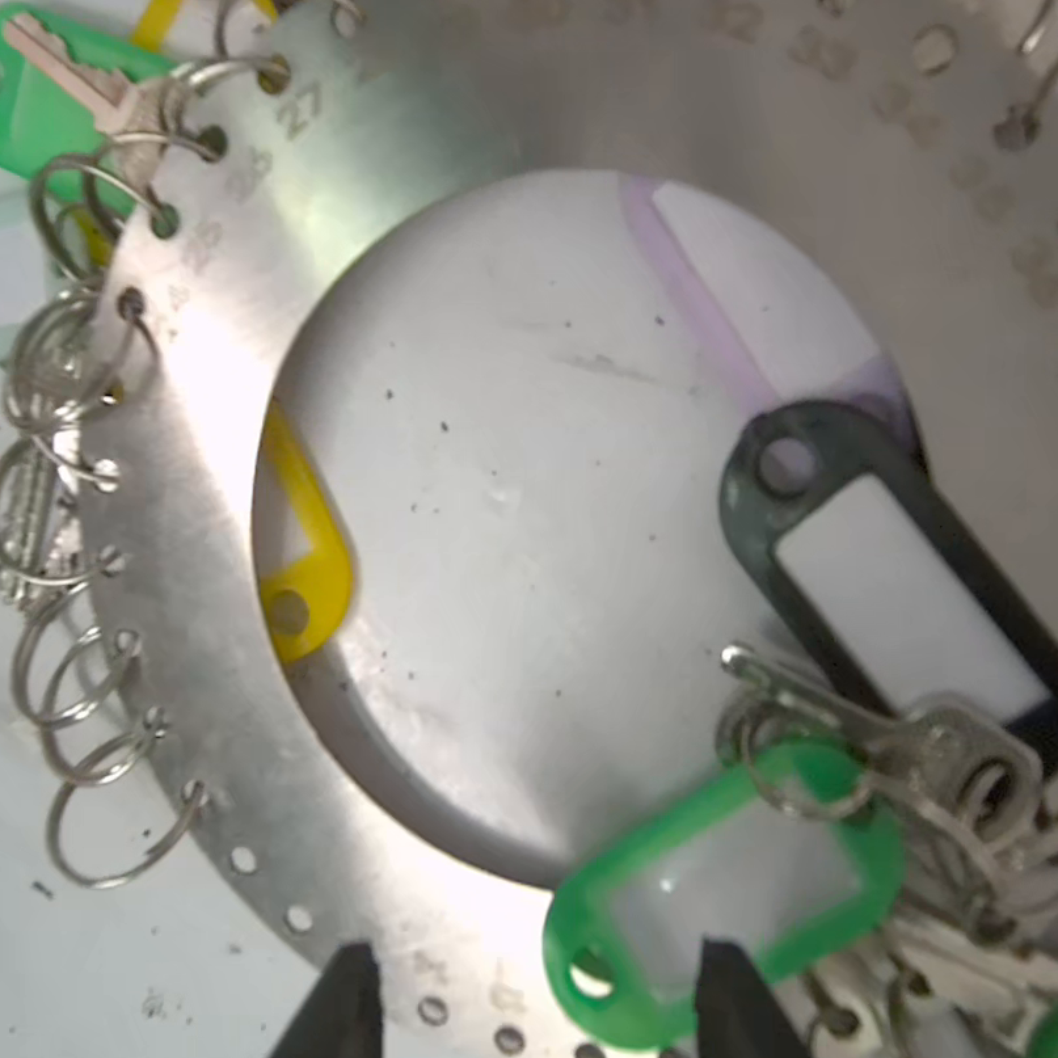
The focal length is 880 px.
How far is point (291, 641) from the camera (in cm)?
12.6
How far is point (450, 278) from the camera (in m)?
0.12
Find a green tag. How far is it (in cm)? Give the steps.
Location: (744, 873)
Opposite edges: (553, 990), (874, 808)
Apparent span = √((874 − 553)² + (990 − 808)²) = 369 px
Physical span ≈ 4.8 cm
Distance from the camera = focal length × physical span ÷ apparent span = 880 × 4.8 ÷ 369 = 11.4 cm
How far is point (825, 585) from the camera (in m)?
0.11
